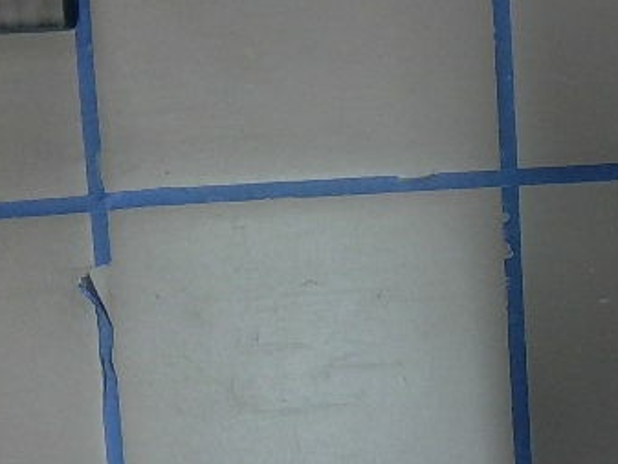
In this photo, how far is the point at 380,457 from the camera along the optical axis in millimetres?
500

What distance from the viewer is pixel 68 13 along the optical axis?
0.497 m

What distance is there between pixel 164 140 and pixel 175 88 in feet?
0.099

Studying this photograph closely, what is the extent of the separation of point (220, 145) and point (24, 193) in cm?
11.8

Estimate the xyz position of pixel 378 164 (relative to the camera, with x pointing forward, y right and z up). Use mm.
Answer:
(483, 40, 39)

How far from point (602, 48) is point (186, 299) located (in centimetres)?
27.8

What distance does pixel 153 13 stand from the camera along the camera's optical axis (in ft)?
1.628

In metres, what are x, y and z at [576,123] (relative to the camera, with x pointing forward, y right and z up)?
(0.462, 0.150, 0.061)

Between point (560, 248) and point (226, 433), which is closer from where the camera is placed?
point (560, 248)

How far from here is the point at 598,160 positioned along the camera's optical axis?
1.515ft

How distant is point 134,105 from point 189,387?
0.547 feet

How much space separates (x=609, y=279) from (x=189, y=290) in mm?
242

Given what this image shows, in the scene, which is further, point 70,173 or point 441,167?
point 70,173

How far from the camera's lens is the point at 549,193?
0.469 metres

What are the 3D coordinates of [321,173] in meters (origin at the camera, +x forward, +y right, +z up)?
(0.489, 0.007, 0.034)

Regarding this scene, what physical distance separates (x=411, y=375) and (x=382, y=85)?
167mm

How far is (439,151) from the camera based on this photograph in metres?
0.477

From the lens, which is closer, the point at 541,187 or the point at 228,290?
the point at 541,187

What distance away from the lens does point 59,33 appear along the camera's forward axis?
50.6 cm

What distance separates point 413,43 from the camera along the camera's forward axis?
473 millimetres

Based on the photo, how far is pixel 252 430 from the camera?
511 mm
